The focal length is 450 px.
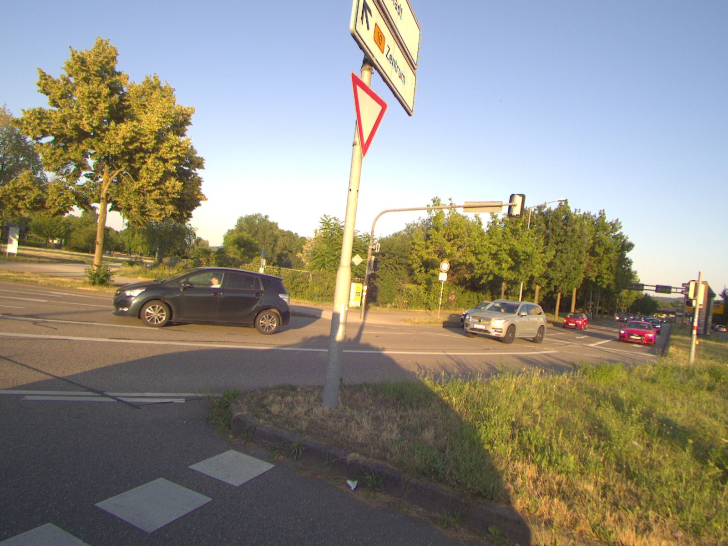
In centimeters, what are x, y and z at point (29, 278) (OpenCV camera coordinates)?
(-1506, 24, 2002)

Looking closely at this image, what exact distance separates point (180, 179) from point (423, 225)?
20569 millimetres

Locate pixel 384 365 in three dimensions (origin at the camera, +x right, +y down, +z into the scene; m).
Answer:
(0.43, 1.84, 9.28)

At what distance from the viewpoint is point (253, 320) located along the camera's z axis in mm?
11759

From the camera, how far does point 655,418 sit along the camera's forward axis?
601 cm

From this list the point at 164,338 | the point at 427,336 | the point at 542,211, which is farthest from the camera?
the point at 542,211

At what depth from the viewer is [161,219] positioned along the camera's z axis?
19487mm

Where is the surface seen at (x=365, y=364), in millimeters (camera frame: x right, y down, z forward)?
(19, 1780, 9026)

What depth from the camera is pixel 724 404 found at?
7.96m

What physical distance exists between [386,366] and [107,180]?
1764cm

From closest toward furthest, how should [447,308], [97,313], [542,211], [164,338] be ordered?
[164,338] → [97,313] → [447,308] → [542,211]

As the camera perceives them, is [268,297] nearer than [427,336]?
Yes

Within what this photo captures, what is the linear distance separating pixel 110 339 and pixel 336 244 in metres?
24.3

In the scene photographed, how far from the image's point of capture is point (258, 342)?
34.3ft

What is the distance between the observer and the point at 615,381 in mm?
8719

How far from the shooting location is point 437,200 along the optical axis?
110 feet

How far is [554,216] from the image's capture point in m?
40.1

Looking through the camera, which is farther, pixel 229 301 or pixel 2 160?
pixel 2 160

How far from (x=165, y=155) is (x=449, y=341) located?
1357 centimetres

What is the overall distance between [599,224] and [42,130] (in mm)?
55855

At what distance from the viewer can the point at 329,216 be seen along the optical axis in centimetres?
3283

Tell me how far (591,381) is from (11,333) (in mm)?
10505

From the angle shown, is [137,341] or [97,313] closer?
[137,341]
